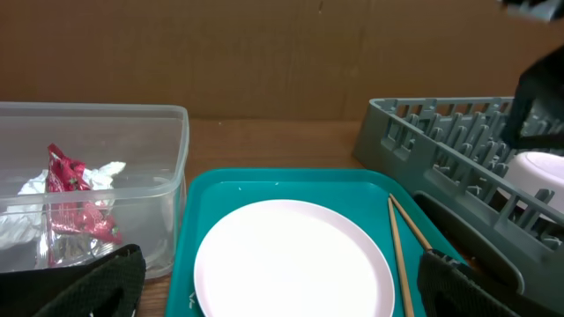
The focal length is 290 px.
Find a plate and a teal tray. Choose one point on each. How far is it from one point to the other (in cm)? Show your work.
Plate: at (291, 262), depth ≈ 29.2 cm
Teal tray: at (351, 190), depth ≈ 42.2 cm
Offset in the image plane ≈ 11.0 cm
Depth offset = 42.2 - 29.2 = 13.0 cm
Straight-line distance = √(offset in the image plane² + depth offset²) = √(11.0² + 13.0²) = 17.0 cm
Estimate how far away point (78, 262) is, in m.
0.253
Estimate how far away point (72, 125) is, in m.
0.339
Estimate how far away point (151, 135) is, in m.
0.369
